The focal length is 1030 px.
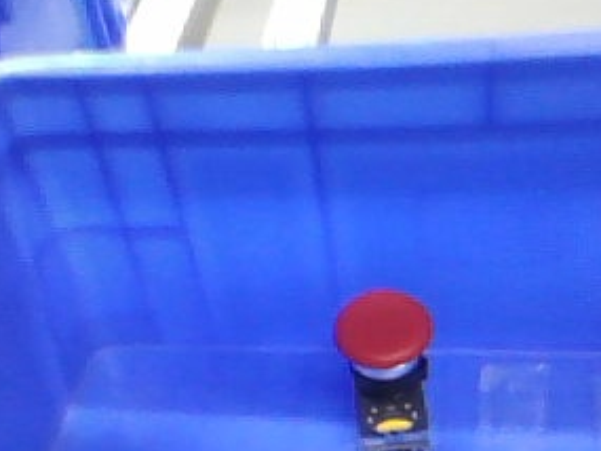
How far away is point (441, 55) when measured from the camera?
375 millimetres

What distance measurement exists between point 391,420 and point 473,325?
0.075 meters

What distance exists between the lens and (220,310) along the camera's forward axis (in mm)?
471

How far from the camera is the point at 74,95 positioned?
1.338ft

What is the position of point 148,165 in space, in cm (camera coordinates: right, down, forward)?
(-6.2, -2.4, 42.4)

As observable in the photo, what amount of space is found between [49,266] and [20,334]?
0.035m

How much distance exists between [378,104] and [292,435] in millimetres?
151

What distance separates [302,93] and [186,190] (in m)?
0.070

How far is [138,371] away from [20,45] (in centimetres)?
19.8

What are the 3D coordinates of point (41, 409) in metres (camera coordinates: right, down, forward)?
(-0.114, 0.081, 0.449)

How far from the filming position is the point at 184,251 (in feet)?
1.480

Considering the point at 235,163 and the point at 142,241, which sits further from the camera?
the point at 142,241

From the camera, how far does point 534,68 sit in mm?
371

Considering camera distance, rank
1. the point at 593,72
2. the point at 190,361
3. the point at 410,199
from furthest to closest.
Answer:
the point at 190,361 → the point at 410,199 → the point at 593,72

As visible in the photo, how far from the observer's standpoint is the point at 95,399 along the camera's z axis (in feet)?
1.560

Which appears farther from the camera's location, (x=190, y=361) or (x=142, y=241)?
(x=190, y=361)

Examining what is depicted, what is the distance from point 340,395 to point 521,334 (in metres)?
0.084

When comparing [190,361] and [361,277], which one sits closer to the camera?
[361,277]

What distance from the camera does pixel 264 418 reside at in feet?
1.487

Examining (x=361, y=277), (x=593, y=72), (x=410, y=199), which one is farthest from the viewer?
(x=361, y=277)

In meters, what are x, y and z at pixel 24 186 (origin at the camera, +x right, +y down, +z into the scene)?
(-0.115, -0.016, 0.431)

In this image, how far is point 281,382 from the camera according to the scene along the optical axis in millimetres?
467

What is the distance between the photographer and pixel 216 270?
45.5cm
